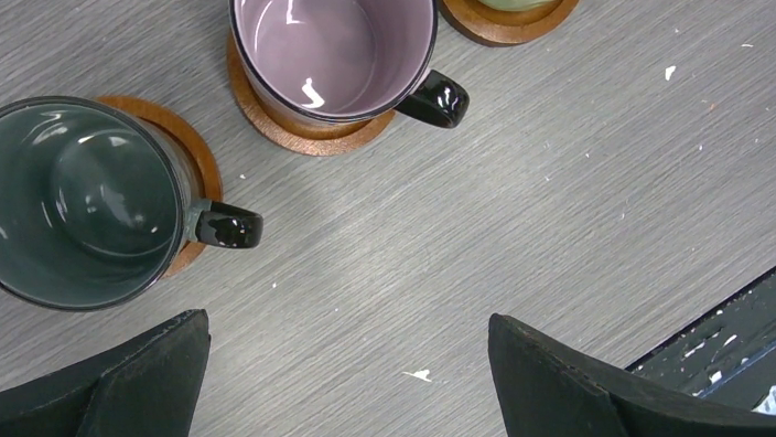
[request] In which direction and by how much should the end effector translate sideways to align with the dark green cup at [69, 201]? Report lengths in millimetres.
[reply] 159 left
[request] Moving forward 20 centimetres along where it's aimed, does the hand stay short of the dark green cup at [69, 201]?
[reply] Nope
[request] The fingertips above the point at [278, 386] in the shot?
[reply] Yep
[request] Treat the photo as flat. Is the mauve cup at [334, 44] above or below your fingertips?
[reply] Above
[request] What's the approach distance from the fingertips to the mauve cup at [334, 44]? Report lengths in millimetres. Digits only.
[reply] 197
